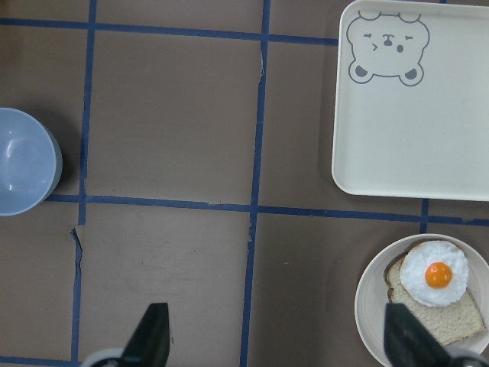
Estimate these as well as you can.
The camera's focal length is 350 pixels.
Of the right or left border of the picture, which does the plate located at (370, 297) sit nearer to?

right

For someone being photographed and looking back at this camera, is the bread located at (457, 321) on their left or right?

left

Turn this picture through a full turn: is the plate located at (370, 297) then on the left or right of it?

right

